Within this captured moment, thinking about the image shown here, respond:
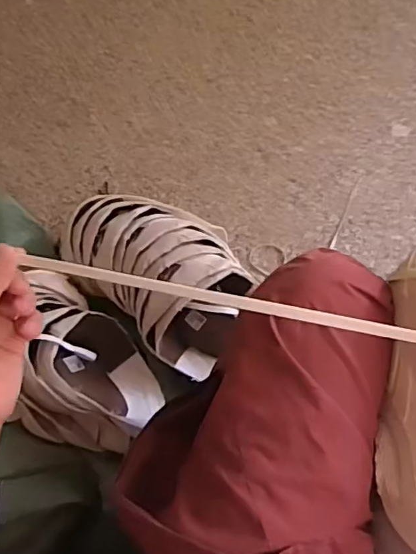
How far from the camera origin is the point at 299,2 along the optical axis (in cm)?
114.0

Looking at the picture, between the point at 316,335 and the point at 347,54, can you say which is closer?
the point at 316,335

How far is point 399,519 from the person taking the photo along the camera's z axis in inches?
14.08

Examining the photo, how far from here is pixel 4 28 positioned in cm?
121.7

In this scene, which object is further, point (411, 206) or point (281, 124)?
point (281, 124)

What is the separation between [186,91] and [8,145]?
366 millimetres

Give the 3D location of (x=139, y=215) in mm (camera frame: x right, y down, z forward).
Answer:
(-102, -94, 812)

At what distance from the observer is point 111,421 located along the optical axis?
2.357 feet

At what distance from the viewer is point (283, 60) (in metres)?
1.078

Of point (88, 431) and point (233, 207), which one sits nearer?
point (88, 431)

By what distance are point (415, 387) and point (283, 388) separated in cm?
9.4

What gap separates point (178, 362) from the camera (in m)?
0.784

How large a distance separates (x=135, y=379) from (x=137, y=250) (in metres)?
0.199

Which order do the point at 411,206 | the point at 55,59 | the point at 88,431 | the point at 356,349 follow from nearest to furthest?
the point at 356,349 < the point at 88,431 < the point at 411,206 < the point at 55,59

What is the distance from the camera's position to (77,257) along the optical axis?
82.5 cm

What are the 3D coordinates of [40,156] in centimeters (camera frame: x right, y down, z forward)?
(-32.3, -23.6, 105.5)

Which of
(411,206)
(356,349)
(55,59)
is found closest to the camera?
(356,349)

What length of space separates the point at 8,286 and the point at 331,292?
0.749 feet

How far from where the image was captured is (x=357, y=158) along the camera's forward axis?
0.953 metres

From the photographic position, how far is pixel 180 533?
35.3cm

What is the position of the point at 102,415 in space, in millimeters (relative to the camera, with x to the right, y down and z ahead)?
(-134, 177, 711)

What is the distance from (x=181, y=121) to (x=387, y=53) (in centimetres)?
45.1

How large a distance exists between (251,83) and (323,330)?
2.653ft
